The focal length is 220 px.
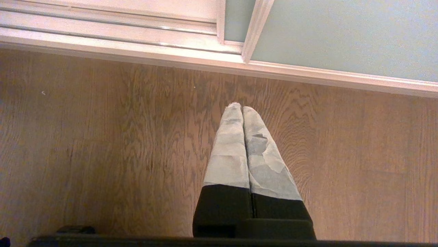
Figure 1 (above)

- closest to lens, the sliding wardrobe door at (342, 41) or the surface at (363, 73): The sliding wardrobe door at (342, 41).
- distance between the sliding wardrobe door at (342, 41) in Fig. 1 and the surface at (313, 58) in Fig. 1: 78 millimetres.
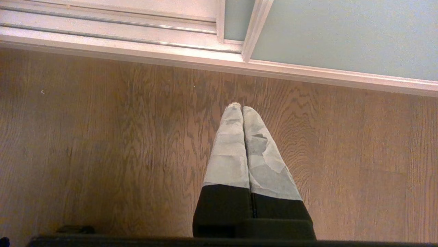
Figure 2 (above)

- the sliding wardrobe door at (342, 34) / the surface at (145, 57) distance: 440 millimetres.
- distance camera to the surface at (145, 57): 561 millimetres.
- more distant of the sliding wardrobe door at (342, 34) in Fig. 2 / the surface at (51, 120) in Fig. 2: The surface at (51, 120) in Fig. 2.
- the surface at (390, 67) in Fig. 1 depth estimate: 454 millimetres.
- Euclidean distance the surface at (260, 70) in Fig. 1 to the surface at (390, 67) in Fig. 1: 273 millimetres.
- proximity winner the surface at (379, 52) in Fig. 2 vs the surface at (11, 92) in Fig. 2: The surface at (379, 52) in Fig. 2.
